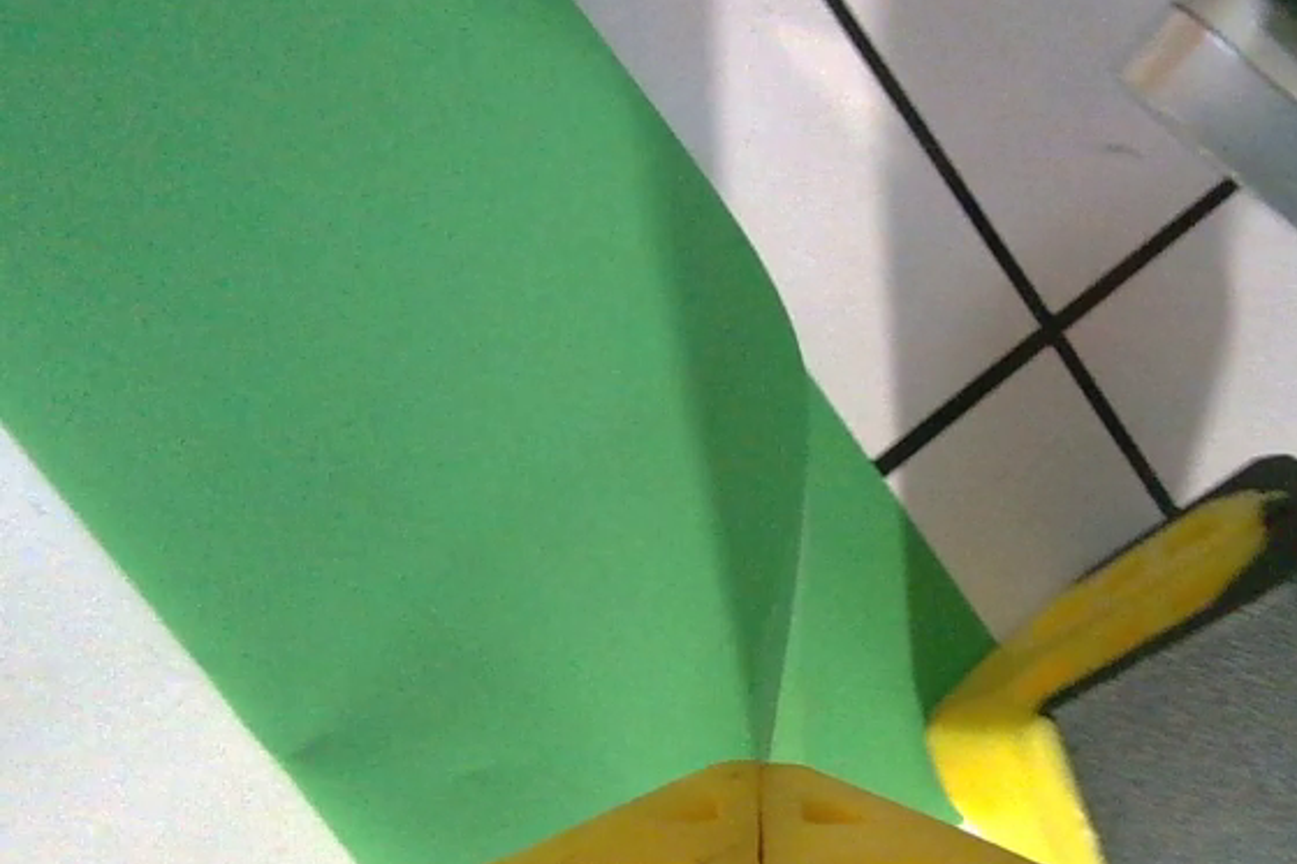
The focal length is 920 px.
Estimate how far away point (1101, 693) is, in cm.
11.1
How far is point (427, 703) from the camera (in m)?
0.130
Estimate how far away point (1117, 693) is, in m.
0.111
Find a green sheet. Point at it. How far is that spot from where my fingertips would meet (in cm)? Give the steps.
Where the fingertips would meet: at (750, 811), depth ≈ 9.4 cm
Green sheet: at (399, 355), depth ≈ 13.4 cm
Forward = object depth - fingertip depth = 13.4 - 9.4 = 4.0 cm
Right of the fingertips ≈ -5.1 cm
Down from the fingertips ≈ -5.2 cm
Distance = sqrt(forward^2 + right^2 + down^2) = sqrt(4.0^2 + (-5.1)^2 + (-5.2)^2) = 8.3 cm
